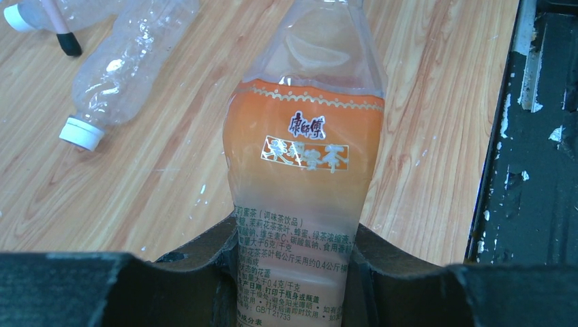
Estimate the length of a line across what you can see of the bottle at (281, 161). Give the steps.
Physical size ≈ 4.2 cm
Edges: (225, 157), (373, 168)
Size in pixels = √((373 - 225)² + (168 - 157)²) = 148 px
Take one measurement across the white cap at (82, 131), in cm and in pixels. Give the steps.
Physical size ≈ 2.2 cm
Edges: (77, 145), (86, 123)
Size in pixels = √((86 - 77)² + (145 - 123)²) = 24 px
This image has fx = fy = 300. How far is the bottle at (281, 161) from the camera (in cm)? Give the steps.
Distance = focal length · physical size / size in pixels = 300 · 4.2 / 148 = 8.5 cm
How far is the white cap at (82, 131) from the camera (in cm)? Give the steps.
Distance = focal length · physical size / size in pixels = 300 · 2.2 / 24 = 27.5 cm
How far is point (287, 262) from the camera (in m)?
0.081
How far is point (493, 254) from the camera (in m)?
0.199
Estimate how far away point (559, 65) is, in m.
0.245
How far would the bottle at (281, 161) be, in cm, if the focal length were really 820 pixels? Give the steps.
Distance = focal length · physical size / size in pixels = 820 · 4.2 / 148 = 23.3 cm
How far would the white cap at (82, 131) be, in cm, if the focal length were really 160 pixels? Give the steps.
Distance = focal length · physical size / size in pixels = 160 · 2.2 / 24 = 14.7 cm
